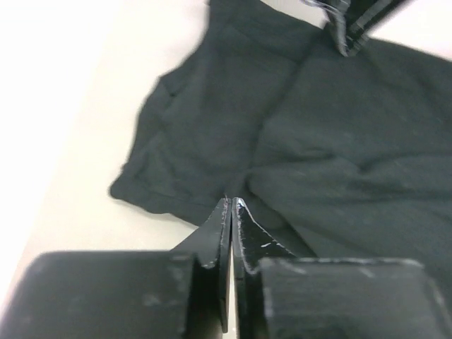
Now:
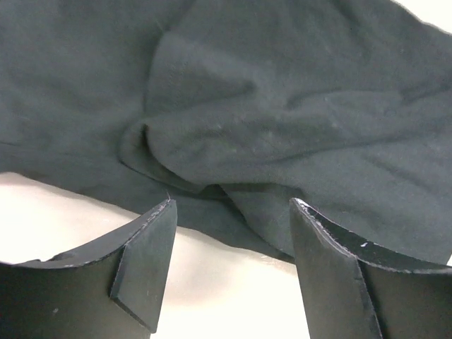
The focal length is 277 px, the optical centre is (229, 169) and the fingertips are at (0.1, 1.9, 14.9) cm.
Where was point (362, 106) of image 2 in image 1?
[438, 169]
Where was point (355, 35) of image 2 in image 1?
[435, 105]
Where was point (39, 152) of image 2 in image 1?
[184, 202]
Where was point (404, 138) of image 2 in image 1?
out of view
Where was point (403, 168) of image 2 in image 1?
out of view
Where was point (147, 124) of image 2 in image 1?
[249, 173]
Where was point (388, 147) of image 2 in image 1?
out of view
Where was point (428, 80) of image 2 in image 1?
out of view
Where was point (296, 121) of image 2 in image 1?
[367, 182]
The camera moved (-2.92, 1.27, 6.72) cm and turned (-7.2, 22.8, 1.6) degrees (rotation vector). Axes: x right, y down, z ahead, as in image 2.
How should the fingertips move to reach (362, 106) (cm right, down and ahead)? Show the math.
In image 1: (438, 169)
Lens distortion: small
Corrected for the turn = (438, 169) rotated by (7.2, -22.8, -1.6) degrees = (300, 133)
Parallax in x = 300 - 362 = -62 px
Pixels from centre = 300 - 229 = 71 px
Depth = (focal length * move right - pixels from centre * move ahead) / parallax = (277 * (-2.92) - 71 * 6.72) / (-62) = (-808.84 - 477.12) / (-62) = -1285.96 / (-62) = 20.7 cm
Right of the camera = (x - centre x) * depth / focal length = (362 - 229) * 20.7 / 277 = 9.9 cm
Down from the camera = (y - centre y) * depth / focal length = (106 - 169) * 20.7 / 277 = -4.7 cm
Offset = (right, down, depth) - fingertips = (9.9, -4.7, 20.7) - (0.1, 1.9, 14.9) = (9.8, -6.6, 5.8) cm
Between the fingers? no
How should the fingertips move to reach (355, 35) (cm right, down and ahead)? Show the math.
In image 1: (435, 105)
Lens distortion: small
Corrected for the turn = (435, 105) rotated by (7.2, -22.8, -1.6) degrees = (299, 78)
Parallax in x = 299 - 355 = -56 px
Pixels from centre = 299 - 229 = 70 px
Depth = (focal length * move right - pixels from centre * move ahead) / parallax = (277 * (-2.92) - 70 * 6.72) / (-56) = (-808.84 - 470.4) / (-56) = -1279.24 / (-56) = 22.8 cm
Right of the camera ≈ 10.6 cm
Down from the camera ≈ -11.3 cm
Offset = (right, down, depth) - fingertips = (10.6, -11.3, 22.8) - (0.1, 1.9, 14.9) = (10.5, -13.2, 7.9) cm
Between the fingers? no
